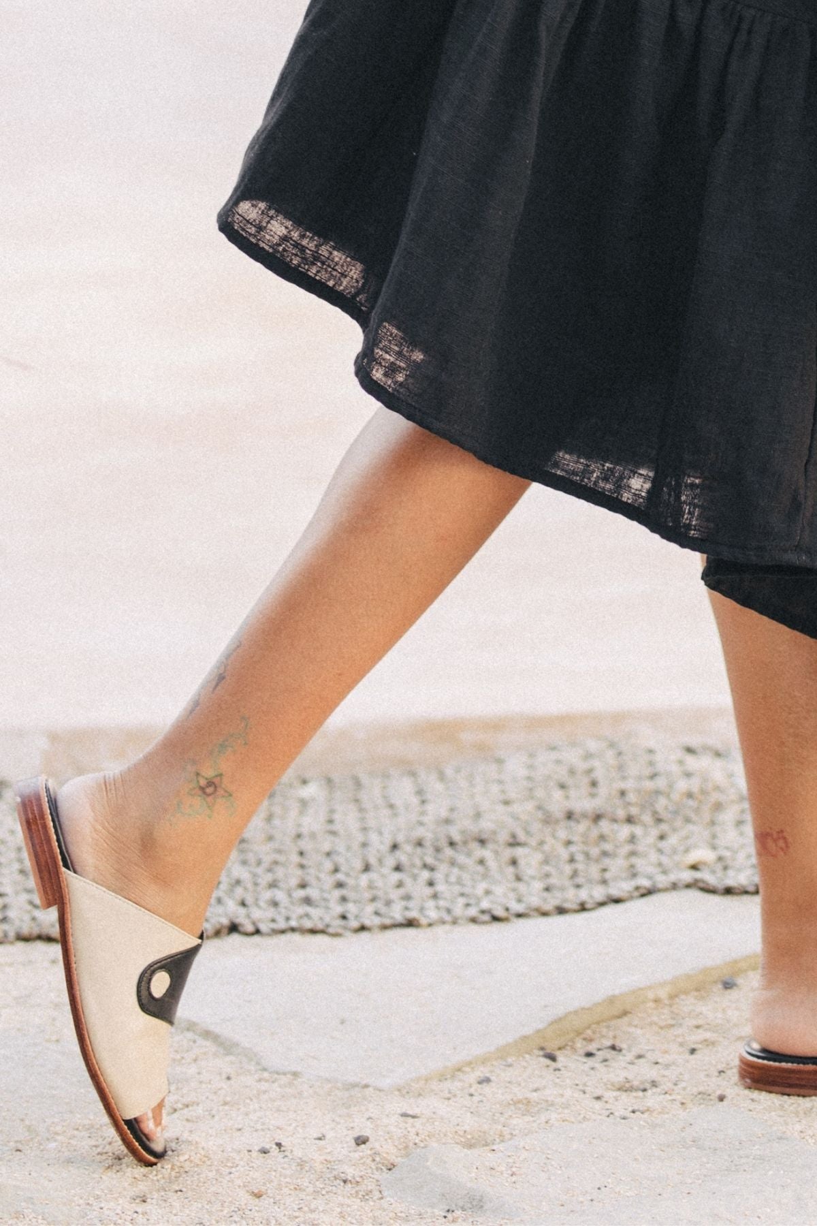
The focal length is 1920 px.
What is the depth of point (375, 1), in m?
1.163
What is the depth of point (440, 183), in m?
1.126
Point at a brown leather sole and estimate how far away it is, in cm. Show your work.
Position in the image: (59, 896)
Edge pixels: (26, 778), (139, 1161)
Size in the image = √((139 − 26)² + (1161 − 778)²) = 399 px
Real size ≈ 25.5 cm
Depth = focal length × real size ÷ size in the image = 1920 × 25.5 ÷ 399 = 122.7 cm
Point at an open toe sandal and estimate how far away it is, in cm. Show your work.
Position in the image: (110, 974)
Edge pixels: (41, 775), (162, 1154)
Size in the image = √((162 − 41)² + (1154 − 775)²) = 398 px
Real size ≈ 25.0 cm
Depth = focal length × real size ÷ size in the image = 1920 × 25.0 ÷ 398 = 120.6 cm
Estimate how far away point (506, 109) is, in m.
1.136
